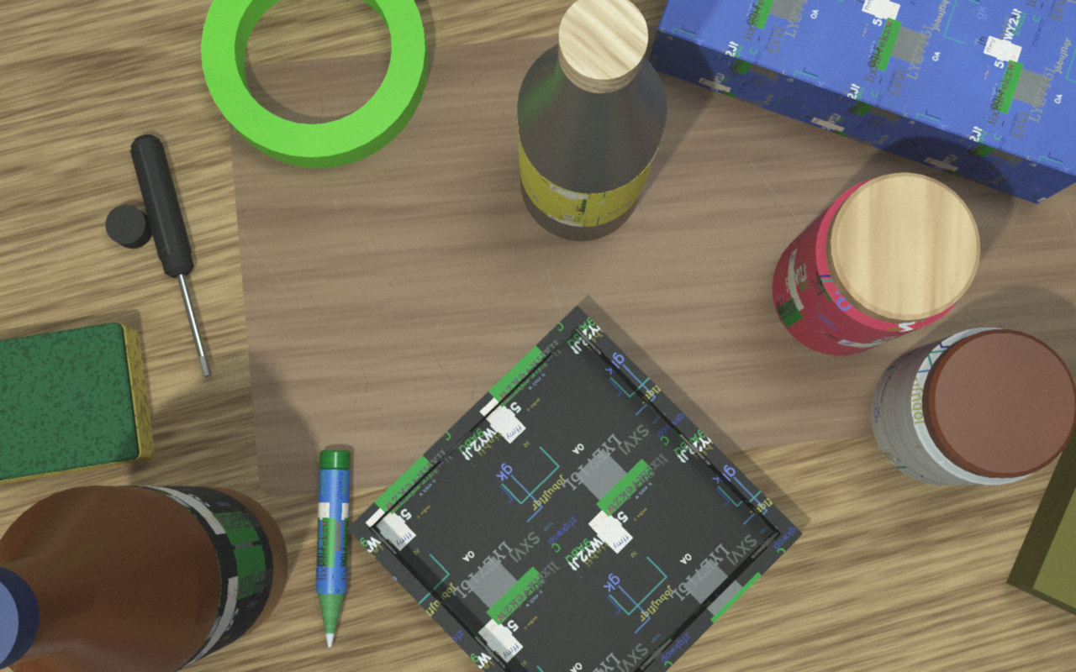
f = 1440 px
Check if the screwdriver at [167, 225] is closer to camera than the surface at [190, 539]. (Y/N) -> N
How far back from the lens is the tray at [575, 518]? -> 0.694m
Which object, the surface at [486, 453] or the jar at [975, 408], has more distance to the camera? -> the surface at [486, 453]
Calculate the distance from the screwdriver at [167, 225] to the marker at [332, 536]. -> 0.170m
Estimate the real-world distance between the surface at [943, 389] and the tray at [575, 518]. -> 0.188m
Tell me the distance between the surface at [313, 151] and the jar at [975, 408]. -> 0.325m
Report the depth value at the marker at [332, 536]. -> 0.681m
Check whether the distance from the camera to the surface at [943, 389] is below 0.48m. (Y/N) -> N
